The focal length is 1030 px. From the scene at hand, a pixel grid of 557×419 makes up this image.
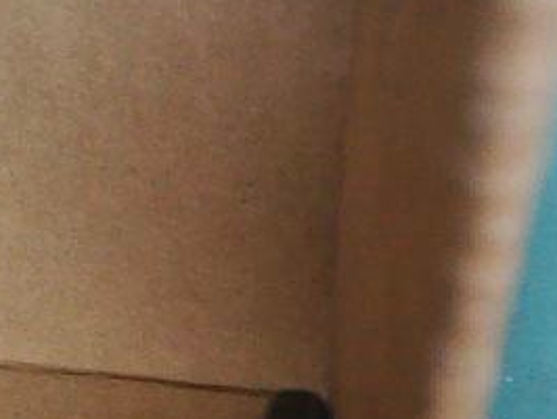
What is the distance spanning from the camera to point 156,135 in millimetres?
178

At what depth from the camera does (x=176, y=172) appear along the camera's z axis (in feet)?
0.586

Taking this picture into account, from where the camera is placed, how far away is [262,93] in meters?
0.172

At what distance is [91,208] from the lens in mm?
182

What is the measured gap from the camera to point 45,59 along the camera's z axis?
0.581 ft

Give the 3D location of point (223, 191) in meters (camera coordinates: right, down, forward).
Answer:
(-0.009, -0.003, 0.178)

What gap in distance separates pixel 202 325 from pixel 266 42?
51 millimetres

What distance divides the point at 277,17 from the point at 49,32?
3.9 cm

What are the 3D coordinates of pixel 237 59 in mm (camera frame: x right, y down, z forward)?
(-7, -25, 172)

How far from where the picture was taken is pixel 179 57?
17.4 centimetres

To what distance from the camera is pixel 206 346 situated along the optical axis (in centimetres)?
18.5

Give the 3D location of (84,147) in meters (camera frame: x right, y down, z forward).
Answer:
(-0.033, -0.011, 0.180)

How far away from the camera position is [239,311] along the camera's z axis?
0.596 feet

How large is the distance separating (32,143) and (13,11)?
0.073 ft

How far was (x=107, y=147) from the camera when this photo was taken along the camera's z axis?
179 millimetres
